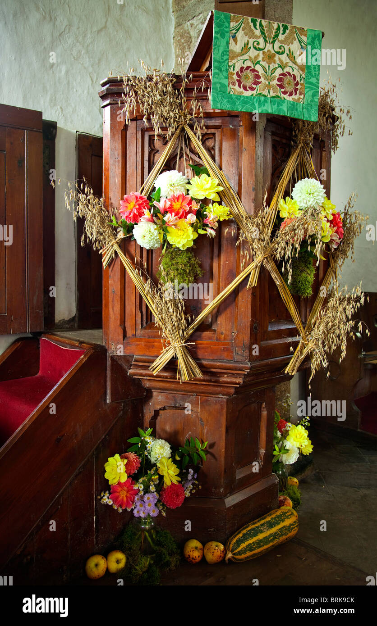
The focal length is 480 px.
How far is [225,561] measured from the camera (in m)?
2.71

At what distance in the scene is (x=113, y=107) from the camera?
2.62 meters

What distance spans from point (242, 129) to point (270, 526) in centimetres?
226

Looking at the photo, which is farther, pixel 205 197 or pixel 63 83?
pixel 63 83

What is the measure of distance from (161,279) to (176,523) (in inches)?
56.9

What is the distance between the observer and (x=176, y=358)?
263cm

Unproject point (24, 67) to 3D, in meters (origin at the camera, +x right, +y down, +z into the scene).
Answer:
(-1.15, -1.73, 3.40)

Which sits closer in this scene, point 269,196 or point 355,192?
point 269,196

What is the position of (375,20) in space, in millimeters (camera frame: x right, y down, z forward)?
(2407, -3765, 6230)

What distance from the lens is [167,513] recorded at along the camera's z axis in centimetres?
285

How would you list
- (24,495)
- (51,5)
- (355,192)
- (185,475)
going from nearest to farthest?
(24,495) < (185,475) < (51,5) < (355,192)

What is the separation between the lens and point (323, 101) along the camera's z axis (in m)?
2.73

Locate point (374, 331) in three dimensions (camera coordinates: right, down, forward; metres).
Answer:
(1.99, 0.20, 5.20)

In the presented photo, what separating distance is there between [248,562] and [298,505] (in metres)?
0.85

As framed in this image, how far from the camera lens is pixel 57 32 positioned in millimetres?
3562

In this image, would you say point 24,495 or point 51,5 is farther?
point 51,5

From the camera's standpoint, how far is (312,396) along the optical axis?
545 cm

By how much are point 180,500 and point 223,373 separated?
2.49 feet

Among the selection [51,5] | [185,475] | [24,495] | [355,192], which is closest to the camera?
[24,495]

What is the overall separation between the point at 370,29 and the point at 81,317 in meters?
5.35

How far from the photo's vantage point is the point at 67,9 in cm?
361

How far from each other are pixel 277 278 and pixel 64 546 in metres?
1.81

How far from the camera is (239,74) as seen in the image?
7.89 feet
